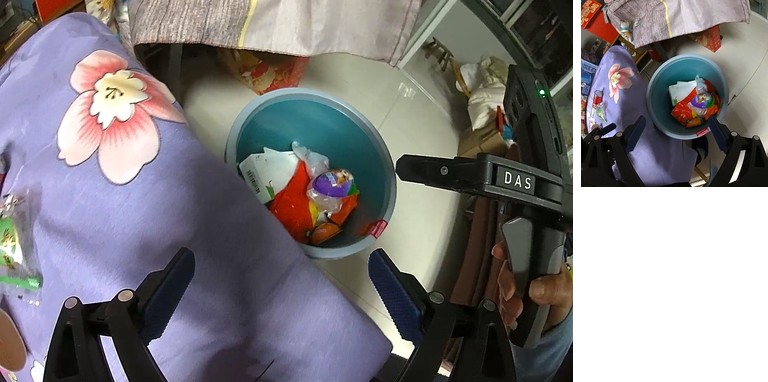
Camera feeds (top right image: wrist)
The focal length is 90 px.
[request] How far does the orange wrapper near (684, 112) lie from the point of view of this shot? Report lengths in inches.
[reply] It's 11.3 in away.
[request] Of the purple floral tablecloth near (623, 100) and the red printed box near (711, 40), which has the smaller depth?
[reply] The purple floral tablecloth, I think.
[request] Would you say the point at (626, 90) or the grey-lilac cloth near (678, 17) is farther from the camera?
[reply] The grey-lilac cloth near (678, 17) sits farther back.
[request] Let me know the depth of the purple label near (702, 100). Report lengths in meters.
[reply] It's roughly 0.233 m from the lens.
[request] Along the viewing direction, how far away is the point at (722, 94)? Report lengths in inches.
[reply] Depth: 7.5 in.
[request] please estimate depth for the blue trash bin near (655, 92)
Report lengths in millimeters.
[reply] Approximately 292 mm.
